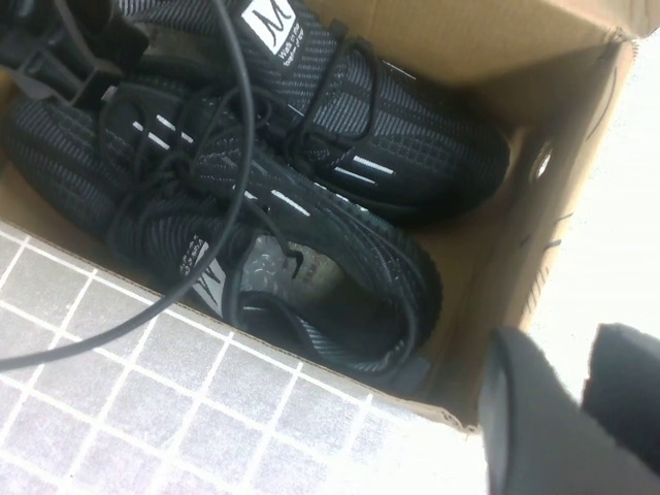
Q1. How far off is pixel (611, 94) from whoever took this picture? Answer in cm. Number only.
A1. 30.0

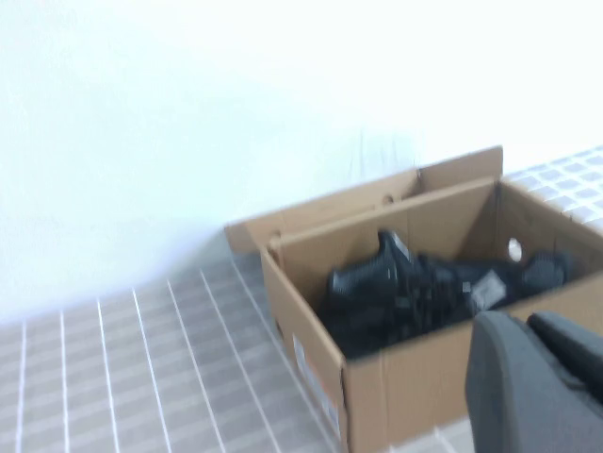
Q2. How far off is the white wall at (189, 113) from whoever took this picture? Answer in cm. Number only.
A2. 73.9

